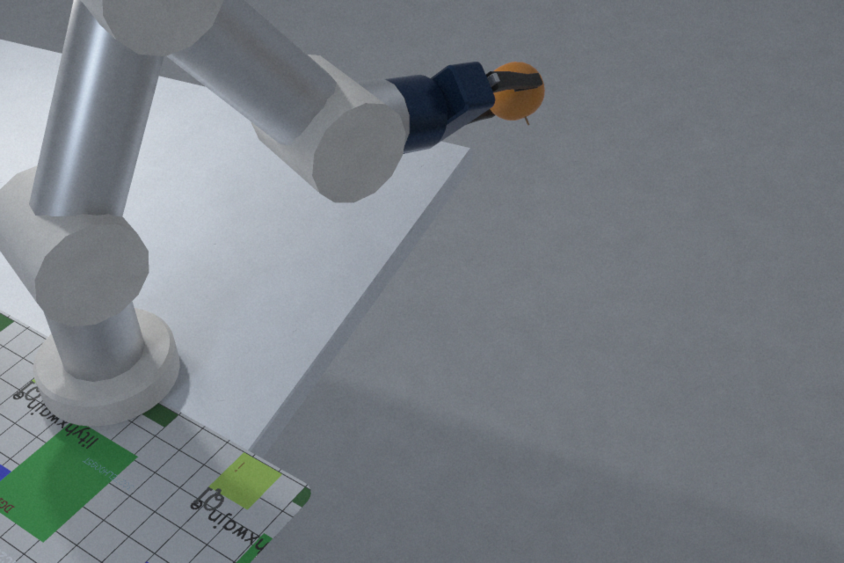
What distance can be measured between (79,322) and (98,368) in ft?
0.267

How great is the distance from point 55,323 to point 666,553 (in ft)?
3.973

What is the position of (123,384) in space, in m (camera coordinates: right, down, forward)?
(-0.278, 0.096, 1.052)

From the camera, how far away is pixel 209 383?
109.8 centimetres

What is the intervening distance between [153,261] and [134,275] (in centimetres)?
25.5

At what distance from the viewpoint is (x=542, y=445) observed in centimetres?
206.4

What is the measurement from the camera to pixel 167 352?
1.082 meters

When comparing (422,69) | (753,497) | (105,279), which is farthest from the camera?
(422,69)

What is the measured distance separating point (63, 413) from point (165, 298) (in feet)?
0.607

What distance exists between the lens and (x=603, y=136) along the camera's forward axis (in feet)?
9.146

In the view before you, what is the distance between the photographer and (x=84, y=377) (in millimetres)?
1056

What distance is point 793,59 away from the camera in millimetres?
3018

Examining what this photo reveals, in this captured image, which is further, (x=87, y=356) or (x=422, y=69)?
(x=422, y=69)

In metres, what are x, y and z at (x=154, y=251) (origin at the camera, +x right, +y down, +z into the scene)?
(-0.297, -0.034, 1.253)

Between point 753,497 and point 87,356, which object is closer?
point 87,356

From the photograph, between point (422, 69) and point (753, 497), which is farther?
point (422, 69)

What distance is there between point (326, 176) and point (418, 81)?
0.534 feet

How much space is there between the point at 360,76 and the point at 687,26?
0.934 meters

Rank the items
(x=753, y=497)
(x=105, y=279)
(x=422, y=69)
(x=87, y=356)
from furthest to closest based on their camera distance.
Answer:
(x=422, y=69) > (x=753, y=497) > (x=87, y=356) > (x=105, y=279)

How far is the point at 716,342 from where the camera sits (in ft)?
7.353

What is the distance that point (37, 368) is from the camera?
42.27 inches

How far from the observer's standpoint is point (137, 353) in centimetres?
107.1

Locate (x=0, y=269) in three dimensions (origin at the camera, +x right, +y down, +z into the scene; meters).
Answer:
(-0.463, -0.013, 1.240)
